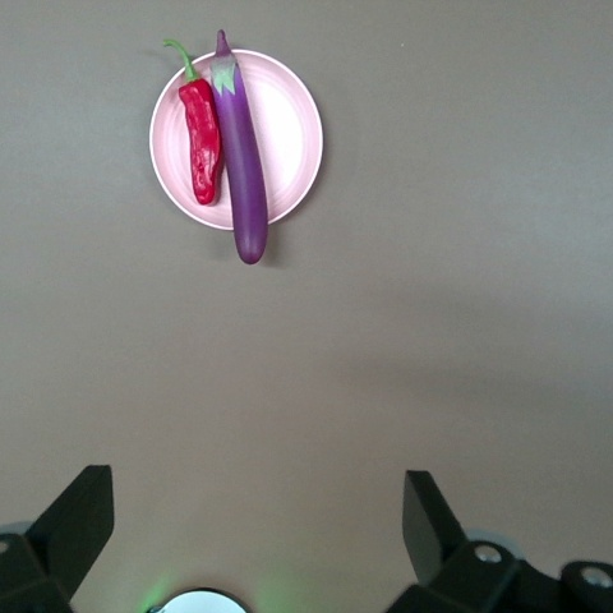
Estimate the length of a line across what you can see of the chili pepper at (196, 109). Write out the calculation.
Actual size: about 16.6 cm
Edges: (184, 49), (214, 198)
Apparent size = sqrt((214 - 184)^2 + (198 - 49)^2) = 152 px
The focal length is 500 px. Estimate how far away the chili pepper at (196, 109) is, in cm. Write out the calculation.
Distance = focal length * actual size / apparent size = 500 * 16.6 / 152 = 54.6 cm
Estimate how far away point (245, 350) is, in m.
0.637
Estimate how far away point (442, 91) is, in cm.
56.9
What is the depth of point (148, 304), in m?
0.631
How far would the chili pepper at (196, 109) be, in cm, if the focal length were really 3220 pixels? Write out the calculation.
Distance = focal length * actual size / apparent size = 3220 * 16.6 / 152 = 351.7 cm
